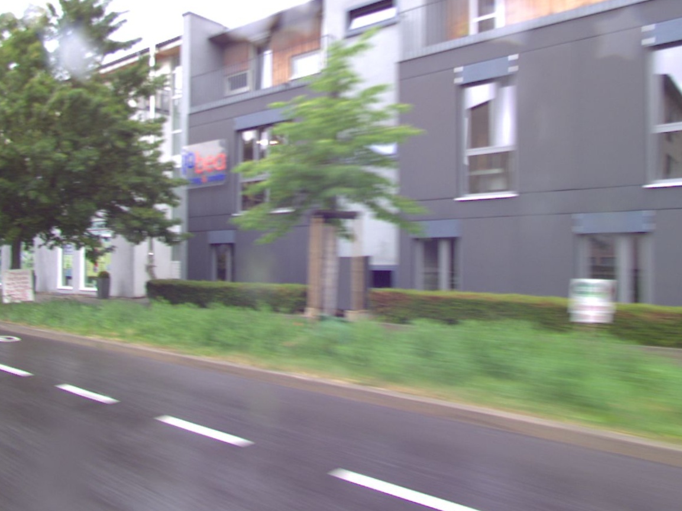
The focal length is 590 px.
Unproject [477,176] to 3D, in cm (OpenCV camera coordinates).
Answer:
(331, -187, 1454)

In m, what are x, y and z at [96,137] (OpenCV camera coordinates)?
(-5.54, -2.60, 13.08)

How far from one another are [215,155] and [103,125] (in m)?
6.35

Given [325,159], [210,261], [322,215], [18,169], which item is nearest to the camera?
[322,215]

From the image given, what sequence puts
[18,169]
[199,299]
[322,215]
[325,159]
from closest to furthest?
[322,215] < [325,159] < [18,169] < [199,299]

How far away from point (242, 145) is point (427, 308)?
8.81m

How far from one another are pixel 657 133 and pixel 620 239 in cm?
206

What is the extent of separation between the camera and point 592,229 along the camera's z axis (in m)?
12.0

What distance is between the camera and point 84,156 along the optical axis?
39.7 ft

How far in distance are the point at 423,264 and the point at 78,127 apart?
8472mm

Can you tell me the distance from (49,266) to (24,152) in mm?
15570

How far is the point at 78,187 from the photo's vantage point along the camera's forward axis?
13.4 m

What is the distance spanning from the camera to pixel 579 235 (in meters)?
12.2

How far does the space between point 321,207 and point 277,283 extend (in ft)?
27.1

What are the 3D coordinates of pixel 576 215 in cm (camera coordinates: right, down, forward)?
(475, -78, 1214)

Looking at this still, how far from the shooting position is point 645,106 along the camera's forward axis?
37.3ft

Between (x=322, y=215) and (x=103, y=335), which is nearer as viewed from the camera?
(x=322, y=215)

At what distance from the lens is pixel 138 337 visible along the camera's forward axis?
9845 millimetres

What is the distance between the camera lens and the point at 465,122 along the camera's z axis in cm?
1380

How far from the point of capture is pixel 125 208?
49.2 ft

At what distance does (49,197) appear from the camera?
1244 cm

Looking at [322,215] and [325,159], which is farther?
[325,159]

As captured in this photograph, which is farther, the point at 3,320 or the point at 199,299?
the point at 199,299
